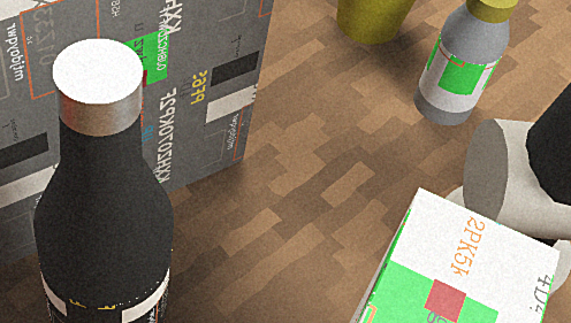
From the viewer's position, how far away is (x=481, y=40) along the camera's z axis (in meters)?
0.519

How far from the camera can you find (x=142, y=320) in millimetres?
356

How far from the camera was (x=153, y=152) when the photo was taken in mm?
460

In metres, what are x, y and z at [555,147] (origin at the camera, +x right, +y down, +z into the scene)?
(0.130, -0.007, 0.388)

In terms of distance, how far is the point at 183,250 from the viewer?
0.484 metres

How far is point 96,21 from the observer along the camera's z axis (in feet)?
1.147

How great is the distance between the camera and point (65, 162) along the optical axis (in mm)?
281

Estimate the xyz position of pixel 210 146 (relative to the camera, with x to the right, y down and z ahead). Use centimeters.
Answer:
(-4.8, -1.0, 49.4)

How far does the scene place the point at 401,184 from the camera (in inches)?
21.38

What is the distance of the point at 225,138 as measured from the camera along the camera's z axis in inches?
19.57

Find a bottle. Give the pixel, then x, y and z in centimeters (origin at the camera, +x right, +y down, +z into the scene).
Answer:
(466, 53), at (12.0, -7.2, 52.6)
